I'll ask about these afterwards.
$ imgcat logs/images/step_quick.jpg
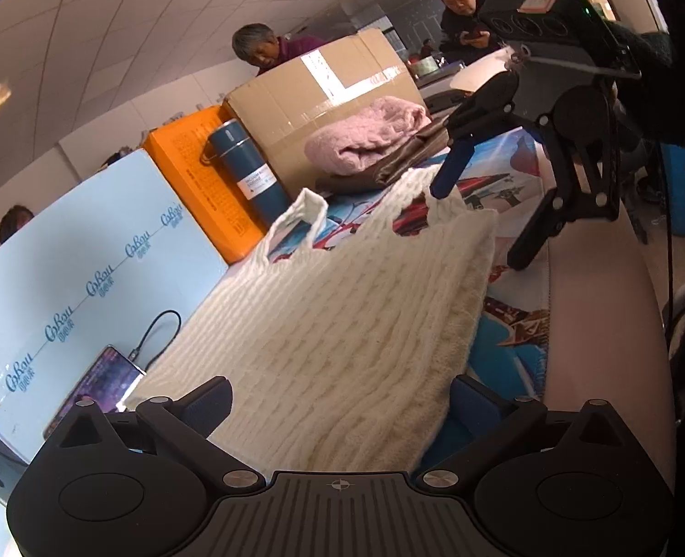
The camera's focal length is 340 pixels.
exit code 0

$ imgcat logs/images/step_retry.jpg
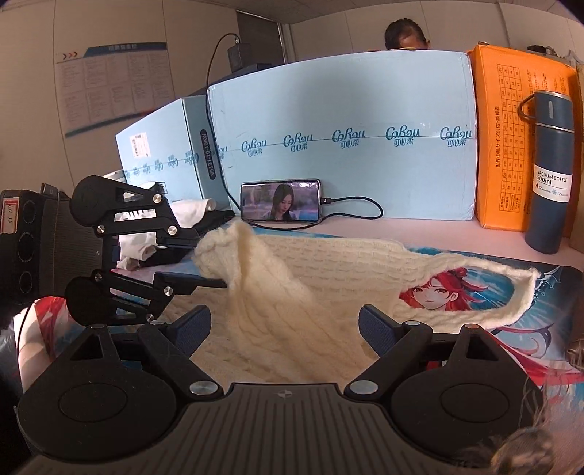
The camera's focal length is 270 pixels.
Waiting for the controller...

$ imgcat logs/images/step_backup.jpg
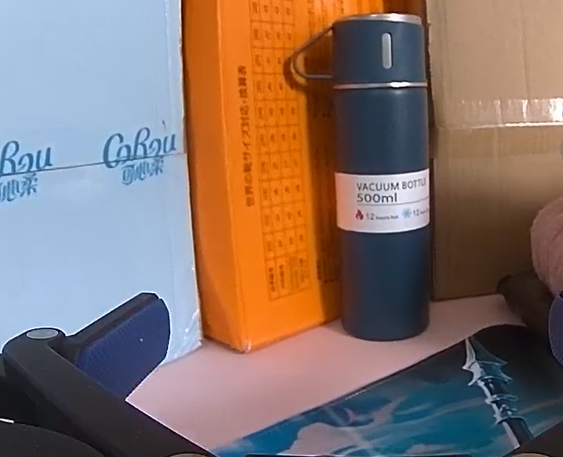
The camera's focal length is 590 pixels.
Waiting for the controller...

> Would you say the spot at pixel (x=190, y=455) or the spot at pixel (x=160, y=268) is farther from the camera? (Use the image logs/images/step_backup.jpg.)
The spot at pixel (x=160, y=268)
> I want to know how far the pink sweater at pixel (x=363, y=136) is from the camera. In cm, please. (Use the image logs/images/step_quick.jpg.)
48.8 cm
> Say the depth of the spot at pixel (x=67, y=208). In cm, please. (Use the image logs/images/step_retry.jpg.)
18.2 cm
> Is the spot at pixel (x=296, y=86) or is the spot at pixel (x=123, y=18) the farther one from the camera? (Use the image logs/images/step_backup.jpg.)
The spot at pixel (x=296, y=86)
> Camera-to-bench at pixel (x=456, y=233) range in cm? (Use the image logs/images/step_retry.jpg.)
35.3 cm
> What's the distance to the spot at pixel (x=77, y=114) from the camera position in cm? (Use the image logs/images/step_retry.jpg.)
156.3 cm
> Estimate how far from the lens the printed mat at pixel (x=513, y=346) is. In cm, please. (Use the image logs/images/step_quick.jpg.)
15.3 cm
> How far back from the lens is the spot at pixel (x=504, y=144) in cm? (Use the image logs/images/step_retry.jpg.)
28.1 cm
